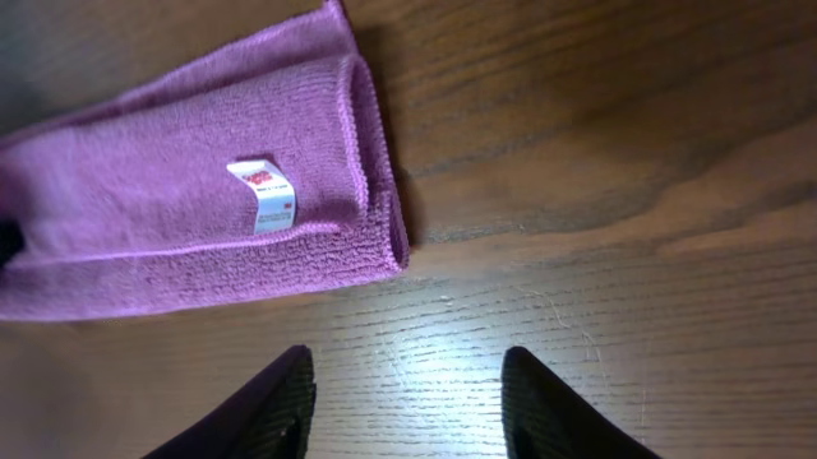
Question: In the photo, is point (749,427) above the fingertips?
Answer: no

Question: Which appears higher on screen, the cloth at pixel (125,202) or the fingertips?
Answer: the cloth at pixel (125,202)

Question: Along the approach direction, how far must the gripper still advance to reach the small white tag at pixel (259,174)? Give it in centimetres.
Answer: about 10.1 cm

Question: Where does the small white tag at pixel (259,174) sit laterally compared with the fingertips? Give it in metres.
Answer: left: 0.063 m

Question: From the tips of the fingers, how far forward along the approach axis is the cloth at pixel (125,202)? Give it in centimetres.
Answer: about 12.6 cm

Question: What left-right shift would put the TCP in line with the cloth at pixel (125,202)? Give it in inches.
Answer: left: 5.7 in

